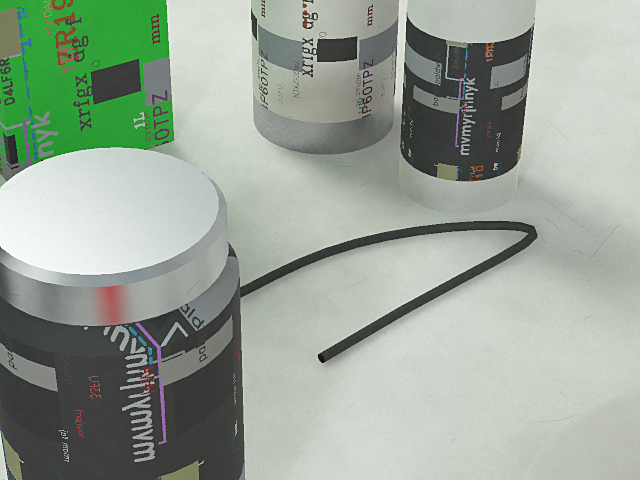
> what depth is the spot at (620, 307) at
50.4 centimetres from the camera.
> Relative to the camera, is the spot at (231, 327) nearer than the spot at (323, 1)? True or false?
True
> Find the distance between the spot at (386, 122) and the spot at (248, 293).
Best guess: 12.3 centimetres.
